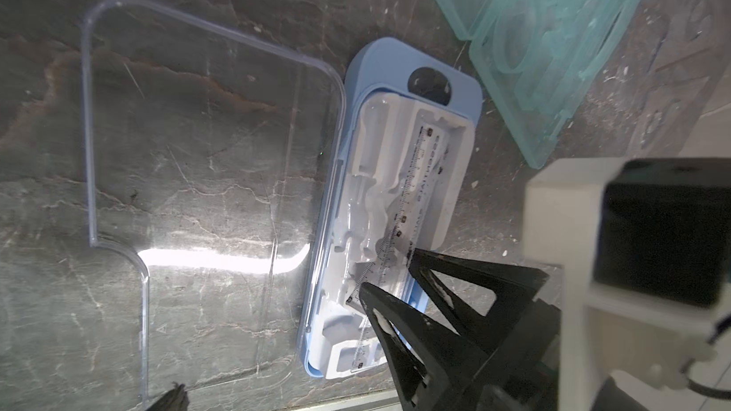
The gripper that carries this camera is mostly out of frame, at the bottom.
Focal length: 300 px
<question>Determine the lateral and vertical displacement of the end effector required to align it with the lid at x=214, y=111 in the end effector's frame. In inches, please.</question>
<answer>2.0 to the left, then 3.0 up</answer>
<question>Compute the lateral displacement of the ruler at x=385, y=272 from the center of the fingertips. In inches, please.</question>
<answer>1.4 to the right</answer>
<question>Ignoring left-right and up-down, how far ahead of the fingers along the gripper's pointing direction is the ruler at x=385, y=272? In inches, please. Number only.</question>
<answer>4.1</answer>
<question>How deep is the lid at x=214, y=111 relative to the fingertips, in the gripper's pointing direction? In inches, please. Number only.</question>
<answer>3.1</answer>
